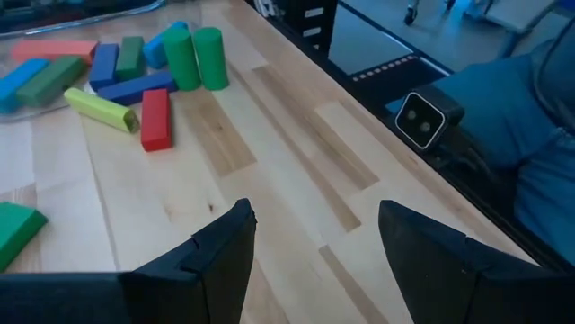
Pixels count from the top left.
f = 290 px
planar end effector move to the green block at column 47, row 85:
26.4 cm to the left / 3.0 cm up
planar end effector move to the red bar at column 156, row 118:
14.0 cm to the left / 0.2 cm up
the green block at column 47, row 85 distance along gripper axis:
21.2 cm
